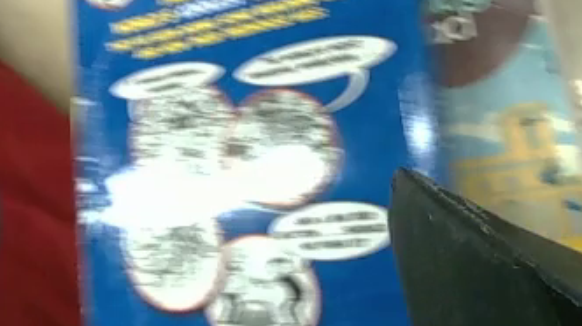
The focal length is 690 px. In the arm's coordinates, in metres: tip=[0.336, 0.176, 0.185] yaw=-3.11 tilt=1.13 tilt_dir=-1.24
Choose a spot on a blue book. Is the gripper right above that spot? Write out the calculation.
Blue book: at (256, 200)
Spot straight below the gripper: (323, 196)
Gap right in the image ≈ -0.023 m
Gap up in the image ≈ -0.001 m
Image right, in the arm's axes = (cos(yaw), sin(yaw)) = (cos(-3.11), sin(-3.11)) = (-1.000, -0.032)
Image up, in the arm's axes = (-sin(yaw), cos(yaw)) = (0.032, -1.000)
Move = gap right · image right + gap up · image up = -0.023 · (-1.000, -0.032) + (-0.001) · (0.032, -1.000) = (0.023, 0.002) m
Goal = tip + move = (0.336, 0.176) + (0.023, 0.002) = (0.359, 0.178) m
Length of the move = √(0.023² + 0.002²) = 0.023 m
Lined up (within 0.02 m)? 0.023 ≥ 0.02, so no
